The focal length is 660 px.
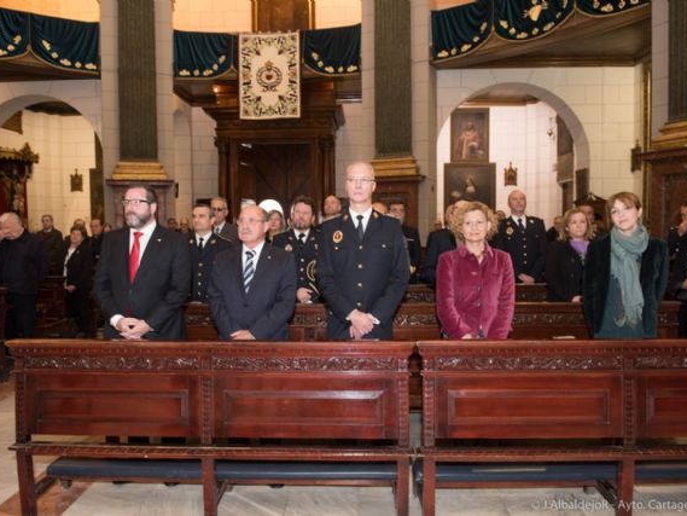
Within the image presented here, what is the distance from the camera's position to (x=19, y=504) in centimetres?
331

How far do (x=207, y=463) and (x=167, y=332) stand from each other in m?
0.94

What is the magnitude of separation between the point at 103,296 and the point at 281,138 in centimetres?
1006

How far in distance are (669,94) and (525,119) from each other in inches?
355

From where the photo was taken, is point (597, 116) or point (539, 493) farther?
point (597, 116)

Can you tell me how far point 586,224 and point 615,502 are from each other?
2.51 meters

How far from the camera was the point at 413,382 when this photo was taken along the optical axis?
4.79 m

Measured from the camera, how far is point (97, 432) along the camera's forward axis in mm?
3130

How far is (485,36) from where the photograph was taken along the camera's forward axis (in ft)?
33.8

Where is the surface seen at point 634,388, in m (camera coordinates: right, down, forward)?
(1.36, 0.61, 3.08)

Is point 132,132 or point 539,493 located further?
point 132,132

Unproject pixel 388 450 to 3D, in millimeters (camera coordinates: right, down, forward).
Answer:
(208, 896, 3066)

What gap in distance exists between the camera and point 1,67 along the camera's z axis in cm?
1107

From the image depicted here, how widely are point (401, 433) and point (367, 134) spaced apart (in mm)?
8099

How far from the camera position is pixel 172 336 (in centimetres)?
380

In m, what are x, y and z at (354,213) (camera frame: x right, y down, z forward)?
(0.06, -0.26, 3.77)

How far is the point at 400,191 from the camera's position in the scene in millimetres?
10312

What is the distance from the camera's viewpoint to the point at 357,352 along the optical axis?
10.0 feet

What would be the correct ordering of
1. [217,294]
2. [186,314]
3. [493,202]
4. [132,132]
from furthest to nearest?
[493,202] > [132,132] > [186,314] > [217,294]

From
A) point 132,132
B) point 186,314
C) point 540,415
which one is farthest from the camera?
point 132,132

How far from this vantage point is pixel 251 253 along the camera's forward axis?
148 inches

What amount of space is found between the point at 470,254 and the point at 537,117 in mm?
13239

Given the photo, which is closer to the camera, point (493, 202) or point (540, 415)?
point (540, 415)
